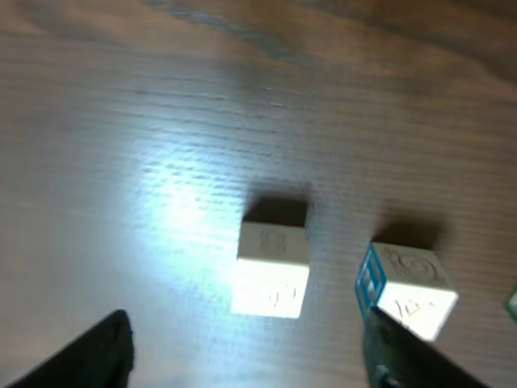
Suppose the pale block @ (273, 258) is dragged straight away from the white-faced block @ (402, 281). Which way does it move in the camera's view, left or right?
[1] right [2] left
2
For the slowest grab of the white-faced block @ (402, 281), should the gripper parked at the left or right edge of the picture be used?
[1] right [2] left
2
